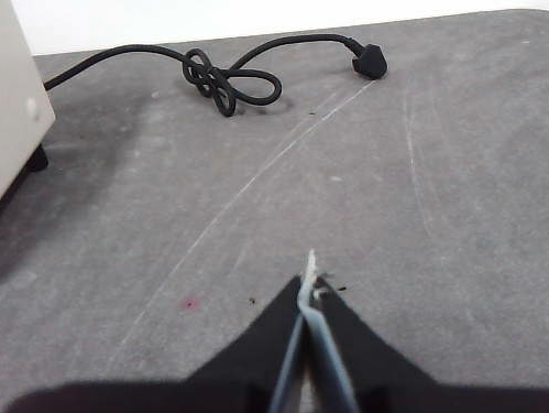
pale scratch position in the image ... <245, 188>
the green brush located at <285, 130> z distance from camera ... Not in this picture.
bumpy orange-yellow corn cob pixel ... Bumpy orange-yellow corn cob not visible.
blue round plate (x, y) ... No blue round plate visible.
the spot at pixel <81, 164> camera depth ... 439 millimeters.
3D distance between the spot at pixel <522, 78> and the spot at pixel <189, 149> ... 341 millimeters.
